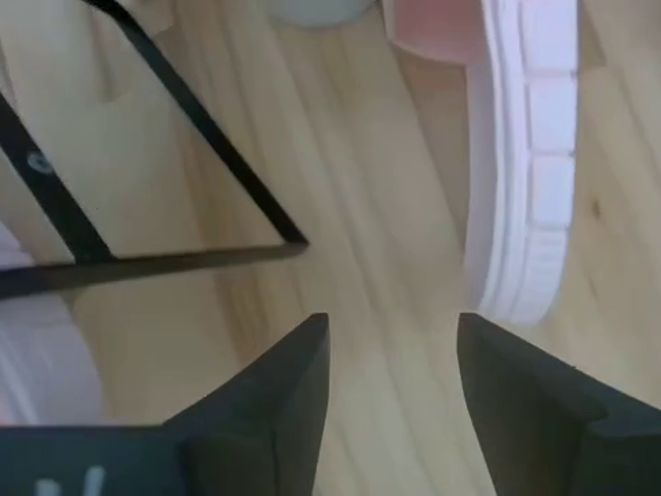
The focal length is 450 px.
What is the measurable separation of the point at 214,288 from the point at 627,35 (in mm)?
258

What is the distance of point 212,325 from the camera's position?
10.90 inches

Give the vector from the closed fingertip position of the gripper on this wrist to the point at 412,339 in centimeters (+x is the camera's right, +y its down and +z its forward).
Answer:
(2.7, 3.0, 13.0)

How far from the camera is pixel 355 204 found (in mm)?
248

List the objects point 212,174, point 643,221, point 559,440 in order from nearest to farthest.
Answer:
point 559,440 < point 643,221 < point 212,174

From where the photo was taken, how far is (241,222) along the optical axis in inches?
10.66

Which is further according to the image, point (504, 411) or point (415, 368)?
point (415, 368)

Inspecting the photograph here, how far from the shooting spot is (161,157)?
0.947 ft

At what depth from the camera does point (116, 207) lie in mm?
300

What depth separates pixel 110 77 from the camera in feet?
0.99

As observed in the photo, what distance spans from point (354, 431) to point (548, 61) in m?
0.20

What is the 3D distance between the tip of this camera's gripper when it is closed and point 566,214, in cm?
8.0

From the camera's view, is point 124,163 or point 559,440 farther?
point 124,163

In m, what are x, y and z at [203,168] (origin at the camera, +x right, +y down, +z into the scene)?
(-0.078, -0.049, 0.279)

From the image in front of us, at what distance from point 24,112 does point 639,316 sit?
1.325 ft

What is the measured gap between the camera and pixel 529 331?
21.9 cm

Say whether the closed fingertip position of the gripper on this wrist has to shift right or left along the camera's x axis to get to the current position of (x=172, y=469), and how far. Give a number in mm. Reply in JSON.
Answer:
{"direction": "left", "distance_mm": 30}

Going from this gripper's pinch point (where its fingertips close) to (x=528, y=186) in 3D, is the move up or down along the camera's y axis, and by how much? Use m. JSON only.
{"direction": "up", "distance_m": 0.041}

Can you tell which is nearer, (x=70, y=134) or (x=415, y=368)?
(x=415, y=368)

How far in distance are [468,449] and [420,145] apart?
0.16m

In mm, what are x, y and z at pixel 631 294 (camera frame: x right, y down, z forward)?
(145, 22, 204)

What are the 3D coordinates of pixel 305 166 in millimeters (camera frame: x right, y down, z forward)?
(-14, -47, 258)

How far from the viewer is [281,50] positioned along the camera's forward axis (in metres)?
0.26

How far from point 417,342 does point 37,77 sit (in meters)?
0.31

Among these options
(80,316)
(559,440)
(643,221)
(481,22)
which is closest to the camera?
(559,440)

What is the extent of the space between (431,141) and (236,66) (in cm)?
12.7

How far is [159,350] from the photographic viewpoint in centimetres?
28.9
